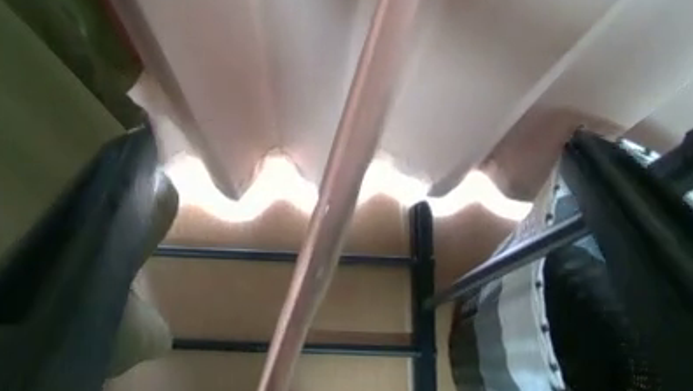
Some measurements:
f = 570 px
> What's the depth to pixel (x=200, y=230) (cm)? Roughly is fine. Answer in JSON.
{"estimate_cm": 103}
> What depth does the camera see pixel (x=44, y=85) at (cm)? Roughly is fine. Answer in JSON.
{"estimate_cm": 34}
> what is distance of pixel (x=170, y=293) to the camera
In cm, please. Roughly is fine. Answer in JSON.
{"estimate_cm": 100}
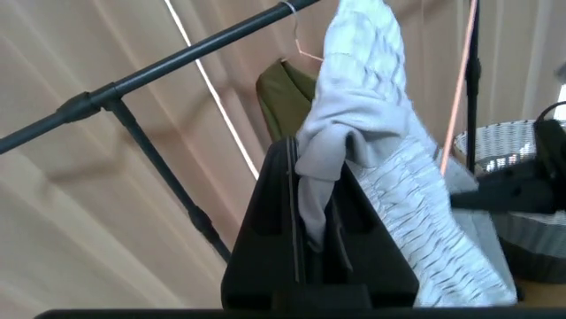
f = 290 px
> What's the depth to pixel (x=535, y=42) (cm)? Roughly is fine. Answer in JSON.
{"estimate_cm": 94}
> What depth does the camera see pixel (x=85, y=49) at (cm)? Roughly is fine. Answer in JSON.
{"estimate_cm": 48}
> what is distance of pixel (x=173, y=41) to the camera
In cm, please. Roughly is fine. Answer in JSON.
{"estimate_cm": 53}
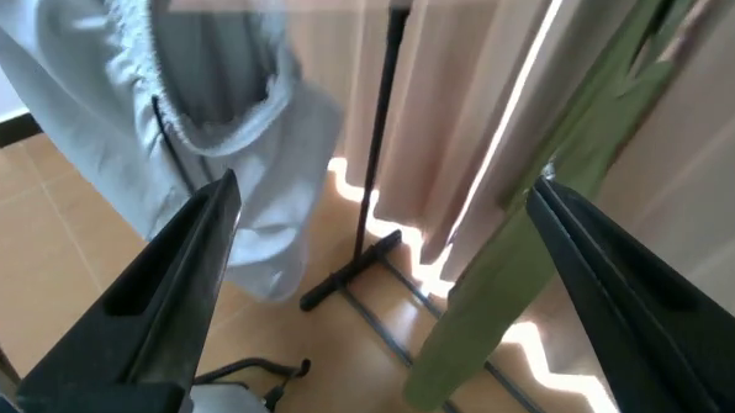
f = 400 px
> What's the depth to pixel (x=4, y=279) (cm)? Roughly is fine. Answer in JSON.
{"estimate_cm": 111}
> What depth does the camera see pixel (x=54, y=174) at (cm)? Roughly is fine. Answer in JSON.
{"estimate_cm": 133}
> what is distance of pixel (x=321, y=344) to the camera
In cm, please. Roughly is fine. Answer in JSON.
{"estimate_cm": 109}
